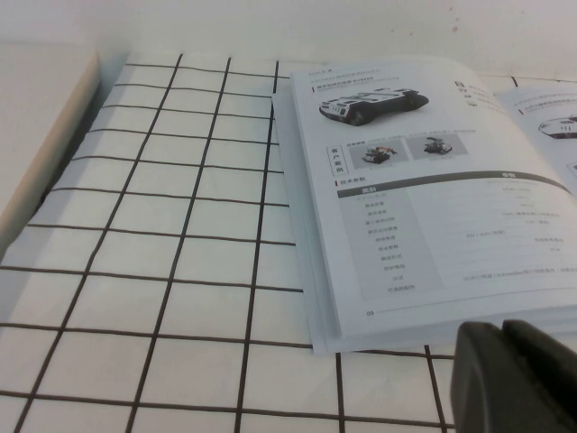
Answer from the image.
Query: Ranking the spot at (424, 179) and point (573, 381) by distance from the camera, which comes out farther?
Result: Ranking the spot at (424, 179) and point (573, 381) by depth, the farther comes out as the spot at (424, 179).
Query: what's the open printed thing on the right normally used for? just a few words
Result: reading
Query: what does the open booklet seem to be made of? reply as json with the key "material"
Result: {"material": "paper"}
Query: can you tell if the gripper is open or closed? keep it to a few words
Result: can't tell from this view
